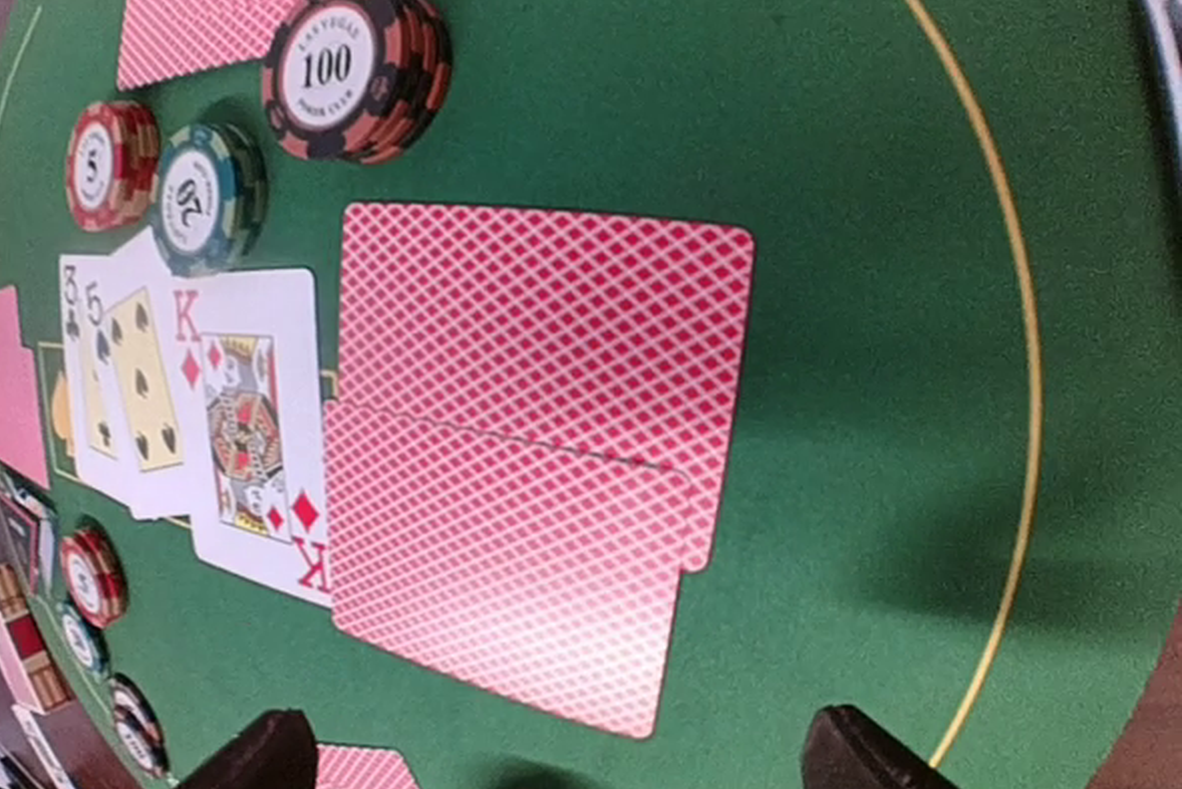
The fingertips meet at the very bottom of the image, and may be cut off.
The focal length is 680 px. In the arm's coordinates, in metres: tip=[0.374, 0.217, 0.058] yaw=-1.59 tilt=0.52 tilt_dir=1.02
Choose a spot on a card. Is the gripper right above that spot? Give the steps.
Card: pixel (560, 328)
Spot straight below the gripper: (654, 634)
Gap right in the image ~ -0.019 m
Gap up in the image ~ 0.061 m
Image right, in the arm's axes = (cos(yaw), sin(yaw)) = (cos(-1.59), sin(-1.59)) = (-0.019, -1.000)
Image up, in the arm's axes = (-sin(yaw), cos(yaw)) = (1.000, -0.019)
Move = gap right * image right + gap up * image up = -0.019 * (-0.019, -1.000) + 0.061 * (1.000, -0.019) = (0.061, 0.018) m
Target = tip + move = (0.374, 0.217) + (0.061, 0.018) = (0.435, 0.235) m
Length of the move = sqrt(0.061**2 + 0.018**2) = 0.064 m
Lined up (within 0.02 m)? 0.064 >= 0.02, so no
